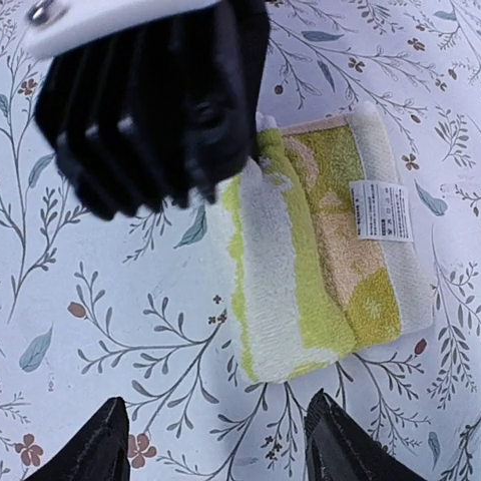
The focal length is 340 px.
Q: Sideways, where's the white label near x=382, y=209 compared to the fingertips in m?
A: right: 0.086m
Q: Is the closest approach of the TCP's axis to the yellow-green terry towel near x=322, y=295 within 0.03m?
A: no
Q: How far do you have to raise or lower the gripper, in its own frame, to point straight at the white label near x=382, y=209 in m?
A: up: 0.032m
